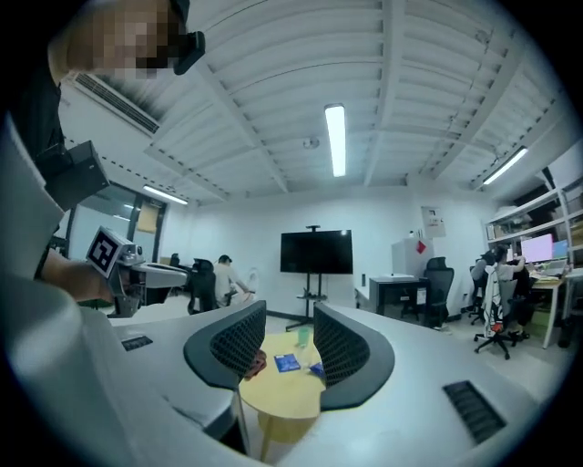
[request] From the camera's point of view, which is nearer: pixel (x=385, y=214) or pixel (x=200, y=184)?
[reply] pixel (x=385, y=214)
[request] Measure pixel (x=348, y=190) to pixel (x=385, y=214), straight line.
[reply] approx. 4.9 ft
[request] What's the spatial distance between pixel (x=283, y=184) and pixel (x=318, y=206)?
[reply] approx. 4.7 ft
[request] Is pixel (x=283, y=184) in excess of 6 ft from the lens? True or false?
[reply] true
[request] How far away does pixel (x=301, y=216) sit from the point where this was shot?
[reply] approx. 15.4 ft
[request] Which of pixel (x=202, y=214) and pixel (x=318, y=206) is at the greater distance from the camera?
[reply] pixel (x=202, y=214)
